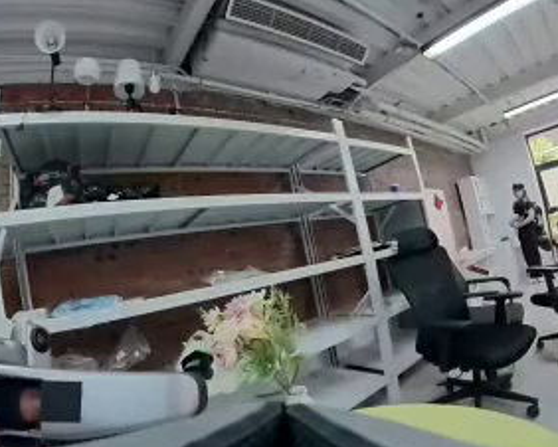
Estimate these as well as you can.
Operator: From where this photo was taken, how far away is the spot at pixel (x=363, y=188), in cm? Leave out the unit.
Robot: 329.6
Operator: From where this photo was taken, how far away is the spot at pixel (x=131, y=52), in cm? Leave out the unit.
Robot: 228.5
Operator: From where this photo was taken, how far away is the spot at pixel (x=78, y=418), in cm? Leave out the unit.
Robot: 10.7
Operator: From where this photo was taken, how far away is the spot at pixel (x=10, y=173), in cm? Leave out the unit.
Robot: 150.0
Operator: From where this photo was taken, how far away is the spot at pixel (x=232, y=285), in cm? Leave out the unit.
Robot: 144.8
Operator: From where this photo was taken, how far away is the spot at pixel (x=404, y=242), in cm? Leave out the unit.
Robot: 183.9
